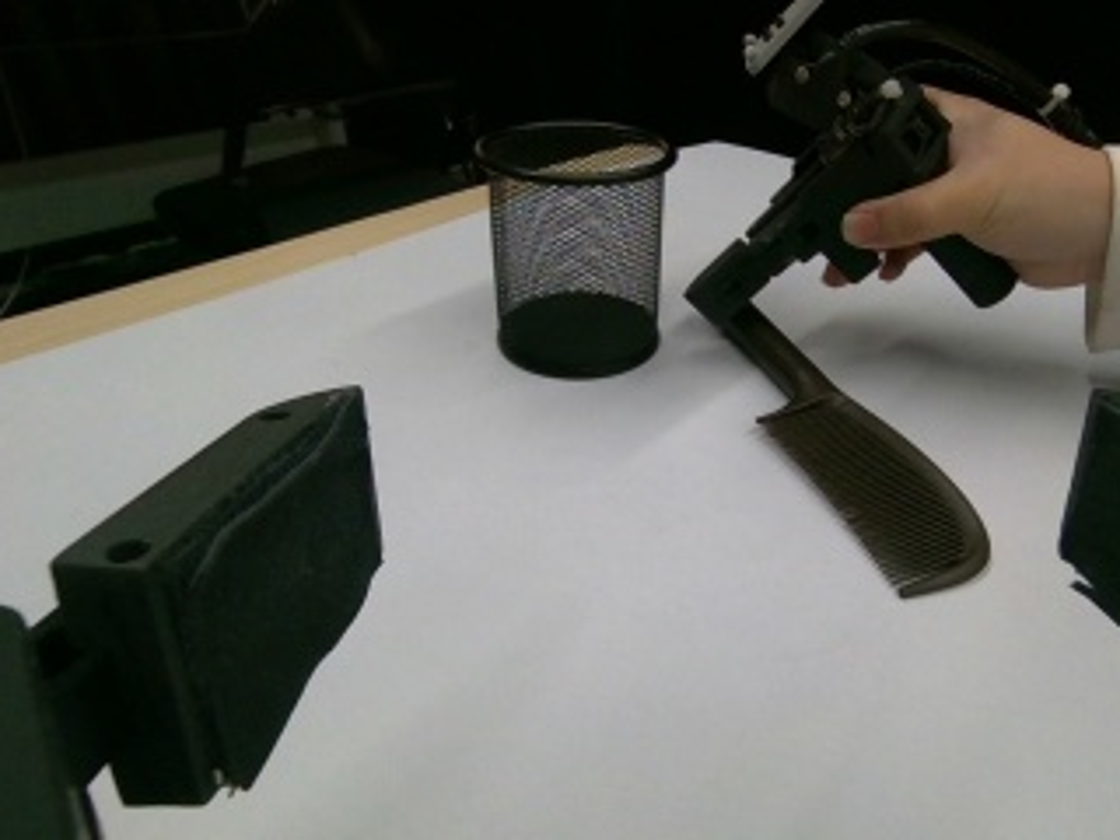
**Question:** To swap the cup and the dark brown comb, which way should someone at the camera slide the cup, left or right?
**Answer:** right

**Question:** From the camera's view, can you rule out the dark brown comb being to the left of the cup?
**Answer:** yes

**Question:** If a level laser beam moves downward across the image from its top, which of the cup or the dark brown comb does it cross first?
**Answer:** the cup

